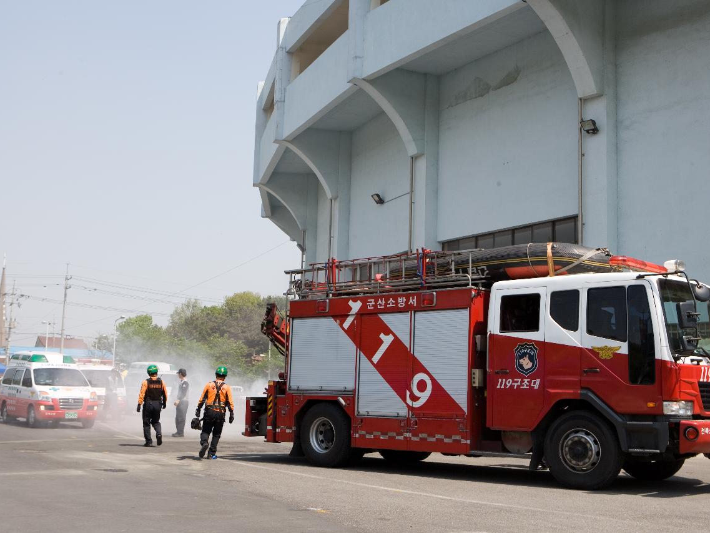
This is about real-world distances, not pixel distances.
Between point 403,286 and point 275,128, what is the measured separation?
19.8 metres

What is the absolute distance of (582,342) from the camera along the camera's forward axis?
10882mm

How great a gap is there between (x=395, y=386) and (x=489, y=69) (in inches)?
514

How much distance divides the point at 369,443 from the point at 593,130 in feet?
32.6

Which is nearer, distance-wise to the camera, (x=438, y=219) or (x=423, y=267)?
(x=423, y=267)

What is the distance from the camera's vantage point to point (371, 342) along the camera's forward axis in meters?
13.3

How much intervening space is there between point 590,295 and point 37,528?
7.02 meters

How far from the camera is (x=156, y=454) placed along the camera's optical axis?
1507 cm

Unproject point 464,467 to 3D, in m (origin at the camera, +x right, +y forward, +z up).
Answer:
(1.82, 14.11, -3.32)

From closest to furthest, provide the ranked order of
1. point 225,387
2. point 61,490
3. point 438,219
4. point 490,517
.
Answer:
point 490,517, point 61,490, point 225,387, point 438,219

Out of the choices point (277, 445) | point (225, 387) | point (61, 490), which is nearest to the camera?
point (61, 490)

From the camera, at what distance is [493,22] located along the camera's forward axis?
20922mm

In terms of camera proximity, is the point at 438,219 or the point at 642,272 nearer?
the point at 642,272

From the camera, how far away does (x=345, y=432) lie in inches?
526

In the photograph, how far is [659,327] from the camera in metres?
10.2

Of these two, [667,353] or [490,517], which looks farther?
[667,353]

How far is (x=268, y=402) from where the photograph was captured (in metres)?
14.7

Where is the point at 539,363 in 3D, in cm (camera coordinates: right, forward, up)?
(244, 1126, -128)

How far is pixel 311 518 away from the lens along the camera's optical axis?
26.0 ft

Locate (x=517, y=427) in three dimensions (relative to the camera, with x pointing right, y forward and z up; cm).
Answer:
(216, 1134, -214)

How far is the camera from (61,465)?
12.8 m

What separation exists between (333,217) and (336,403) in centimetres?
1960

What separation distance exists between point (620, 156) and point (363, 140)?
13.3 m
